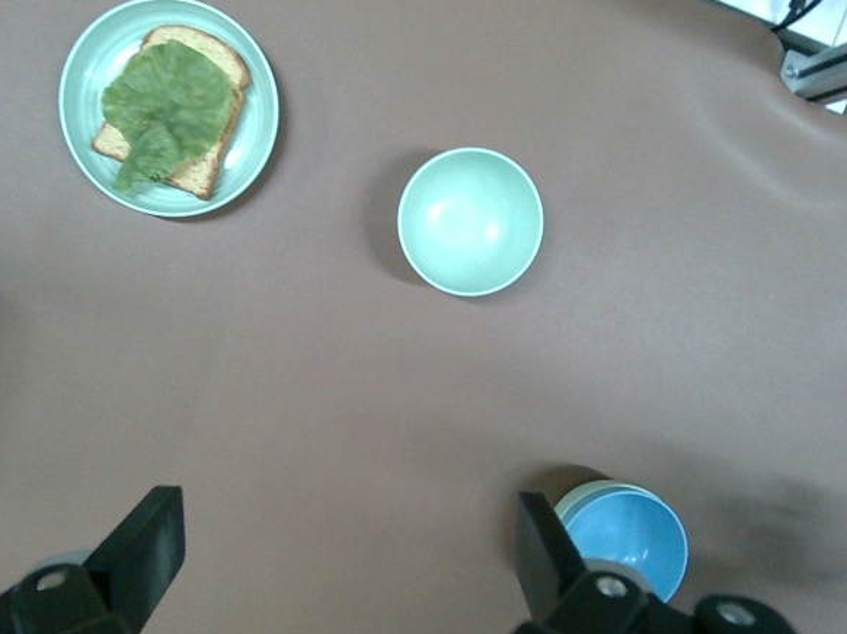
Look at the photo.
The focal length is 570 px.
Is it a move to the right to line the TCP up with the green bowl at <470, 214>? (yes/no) Yes.
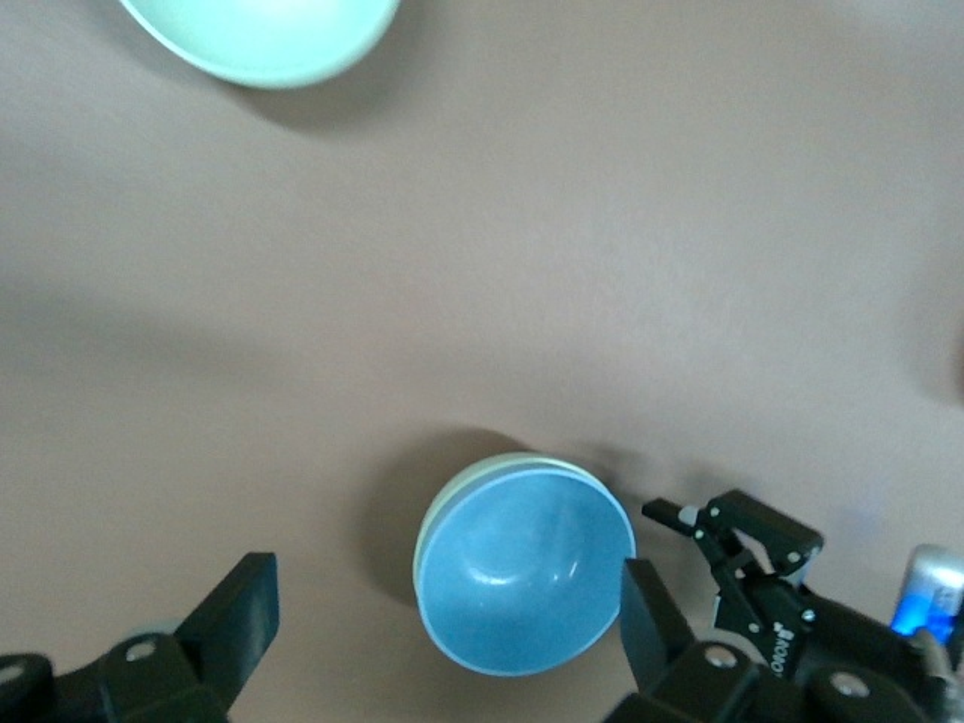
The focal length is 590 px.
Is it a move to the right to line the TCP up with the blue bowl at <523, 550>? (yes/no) Yes.
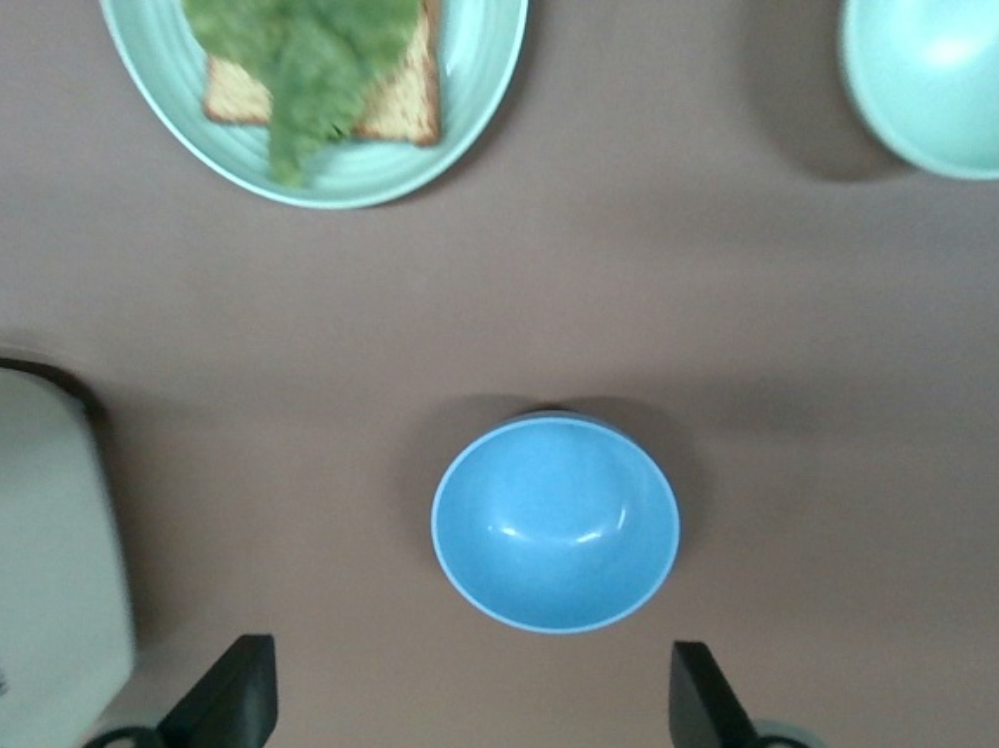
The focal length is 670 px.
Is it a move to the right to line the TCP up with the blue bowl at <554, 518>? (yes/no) Yes.
